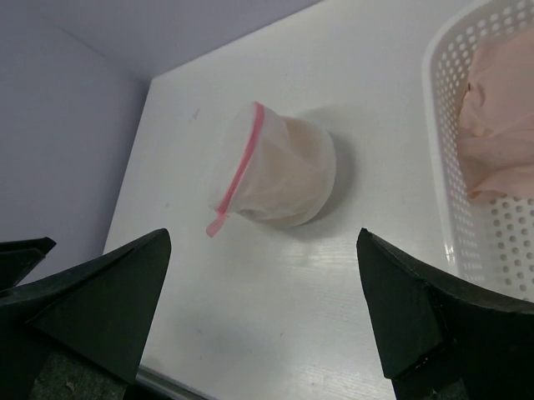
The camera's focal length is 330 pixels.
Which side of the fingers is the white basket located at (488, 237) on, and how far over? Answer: Estimate: 228 mm to the right.
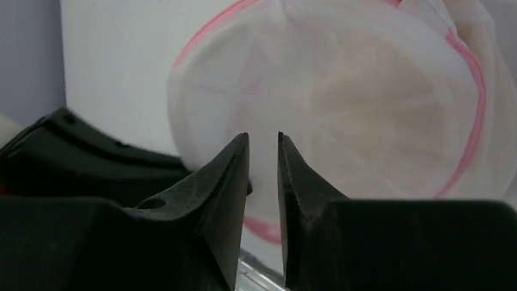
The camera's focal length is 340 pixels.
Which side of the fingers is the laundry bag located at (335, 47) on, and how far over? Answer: Estimate: 35 mm to the right.
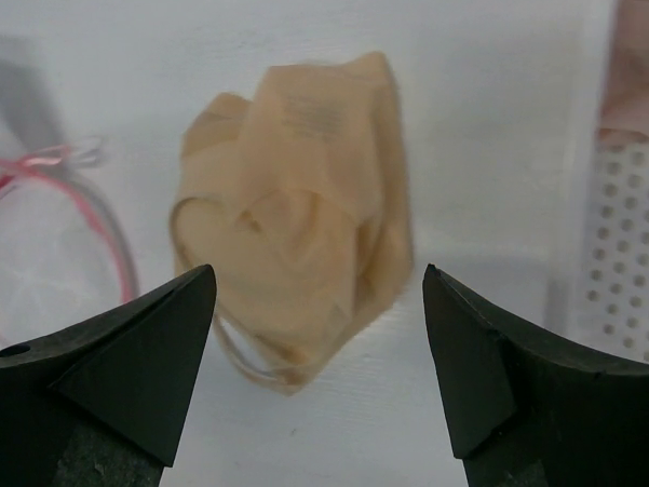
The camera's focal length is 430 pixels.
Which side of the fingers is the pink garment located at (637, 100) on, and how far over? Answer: Estimate: 165 mm to the right.
